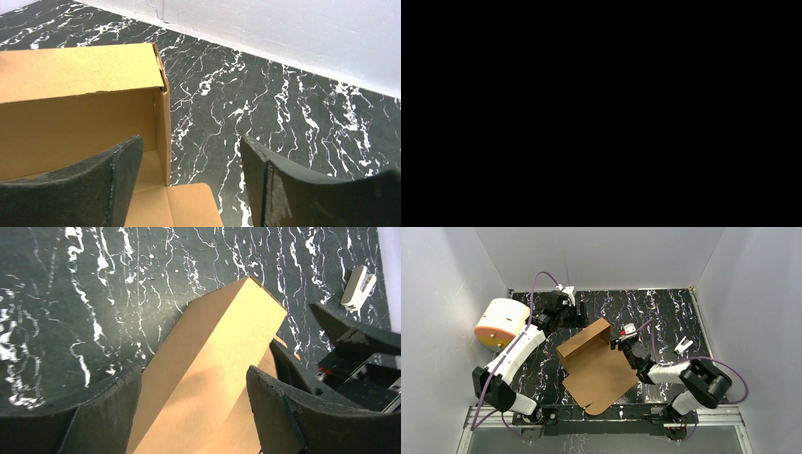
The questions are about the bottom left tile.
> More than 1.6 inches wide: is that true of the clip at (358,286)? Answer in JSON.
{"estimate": true}
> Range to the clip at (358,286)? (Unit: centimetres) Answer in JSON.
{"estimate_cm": 47.5}
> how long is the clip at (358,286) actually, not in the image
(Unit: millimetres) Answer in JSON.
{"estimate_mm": 99}
